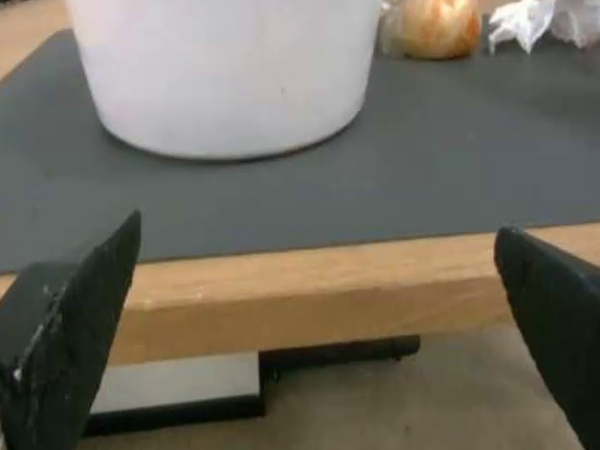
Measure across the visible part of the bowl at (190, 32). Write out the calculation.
Physical span ≈ 17.4 cm
Edge pixels: (73, 31), (375, 36)
Span in the image = √((375 − 73)² + (36 − 31)²) = 302 px
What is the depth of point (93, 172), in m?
0.257
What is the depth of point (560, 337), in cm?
9.7
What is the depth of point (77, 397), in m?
0.094
